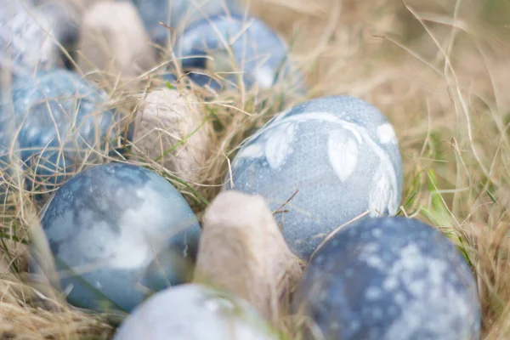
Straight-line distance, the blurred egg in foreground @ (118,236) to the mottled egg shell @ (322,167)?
~2.2 in
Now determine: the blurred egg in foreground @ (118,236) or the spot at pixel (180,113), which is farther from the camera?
the spot at pixel (180,113)
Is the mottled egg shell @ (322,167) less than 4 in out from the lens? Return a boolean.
false
